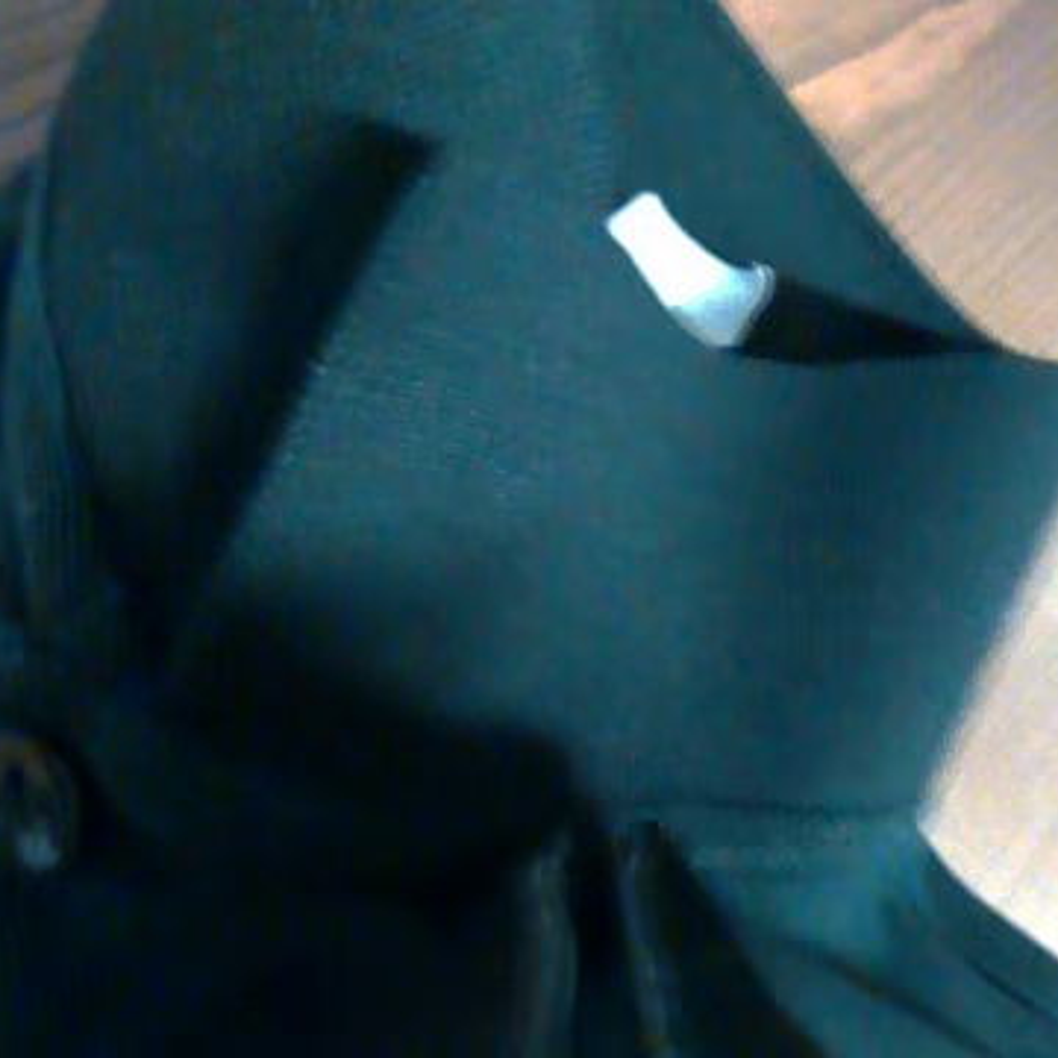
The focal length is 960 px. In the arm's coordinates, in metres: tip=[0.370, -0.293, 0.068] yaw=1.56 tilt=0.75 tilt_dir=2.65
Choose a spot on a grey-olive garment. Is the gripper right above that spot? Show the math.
Grey-olive garment: pixel (324, 627)
Spot straight below the gripper: (477, 826)
Offset right in the picture ≈ -0.021 m
Offset up in the picture ≈ 0.026 m
Picture right, in the arm's axes = (cos(yaw), sin(yaw)) = (cos(1.56), sin(1.56)) = (0.011, 1.000)
Picture up, in the arm's axes = (-sin(yaw), cos(yaw)) = (-1.000, 0.011)
Move = offset right × picture right + offset up × picture up = -0.021 × (0.011, 1.000) + 0.026 × (-1.000, 0.011) = (-0.026, -0.021) m
Goal = tip + move = (0.370, -0.293) + (-0.026, -0.021) = (0.344, -0.314) m
Distance to move = √((-0.026)² + (-0.021)²) = 0.033 m
Lined up (within 0.02 m)? 0.033 ≥ 0.02, so no
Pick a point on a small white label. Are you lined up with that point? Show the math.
Small white label: pixel (715, 295)
Spot straight below the gripper: (477, 826)
Offset right in the picture ≈ 0.058 m
Offset up in the picture ≈ 0.102 m
Picture right, in the arm's axes = (cos(yaw), sin(yaw)) = (cos(1.56), sin(1.56)) = (0.011, 1.000)
Picture up, in the arm's axes = (-sin(yaw), cos(yaw)) = (-1.000, 0.011)
Move = offset right × picture right + offset up × picture up = 0.058 × (0.011, 1.000) + 0.102 × (-1.000, 0.011) = (-0.101, 0.059) m
Goal = tip + move = (0.370, -0.293) + (-0.101, 0.059) = (0.269, -0.234) m
Distance to move = √((-0.101)² + 0.059²) = 0.117 m
Lined up (within 0.02 m)? 0.117 ≥ 0.02, so no
